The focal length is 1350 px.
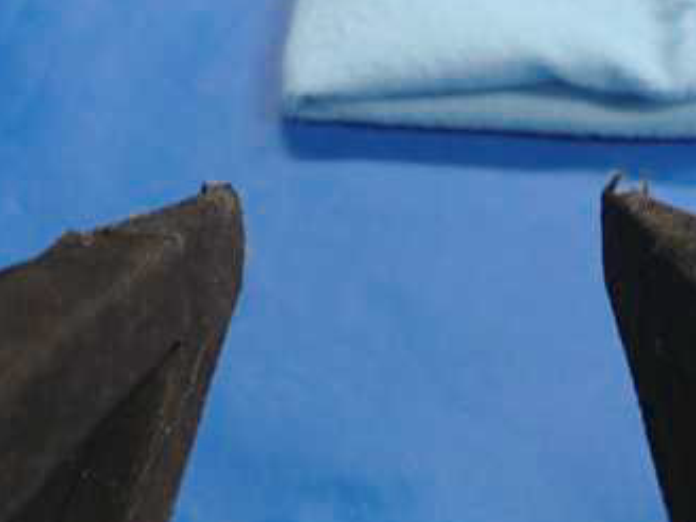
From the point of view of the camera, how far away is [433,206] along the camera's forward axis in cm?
40.0

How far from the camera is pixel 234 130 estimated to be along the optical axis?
0.42 meters

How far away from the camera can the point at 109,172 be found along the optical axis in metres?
0.41

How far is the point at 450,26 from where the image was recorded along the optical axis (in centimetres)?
42.2

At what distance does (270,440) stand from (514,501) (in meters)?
0.07

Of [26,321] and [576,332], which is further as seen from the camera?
[576,332]

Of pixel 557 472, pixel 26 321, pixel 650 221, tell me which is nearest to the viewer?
pixel 26 321

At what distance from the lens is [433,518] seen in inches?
13.29

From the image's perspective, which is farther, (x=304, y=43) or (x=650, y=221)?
(x=304, y=43)

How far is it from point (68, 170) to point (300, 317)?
91mm

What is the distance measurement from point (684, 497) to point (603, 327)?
240mm

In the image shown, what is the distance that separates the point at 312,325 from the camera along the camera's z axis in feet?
1.23

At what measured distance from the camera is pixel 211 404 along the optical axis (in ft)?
1.18

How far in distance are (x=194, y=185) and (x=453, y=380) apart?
0.10 m

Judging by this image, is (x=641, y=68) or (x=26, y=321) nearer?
(x=26, y=321)

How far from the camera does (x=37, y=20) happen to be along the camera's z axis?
0.46 m

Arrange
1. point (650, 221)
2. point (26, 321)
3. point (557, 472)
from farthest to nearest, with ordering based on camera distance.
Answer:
1. point (557, 472)
2. point (650, 221)
3. point (26, 321)

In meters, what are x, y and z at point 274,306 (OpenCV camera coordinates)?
(-0.020, 0.013, 0.379)

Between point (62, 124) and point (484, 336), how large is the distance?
152mm

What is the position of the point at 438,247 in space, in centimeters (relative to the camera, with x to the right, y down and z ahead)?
(2.6, -0.4, 39.1)

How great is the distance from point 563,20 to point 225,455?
0.17 m

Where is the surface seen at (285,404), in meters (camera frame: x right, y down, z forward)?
(-0.016, 0.038, 0.360)

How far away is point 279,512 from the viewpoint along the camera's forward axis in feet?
1.12
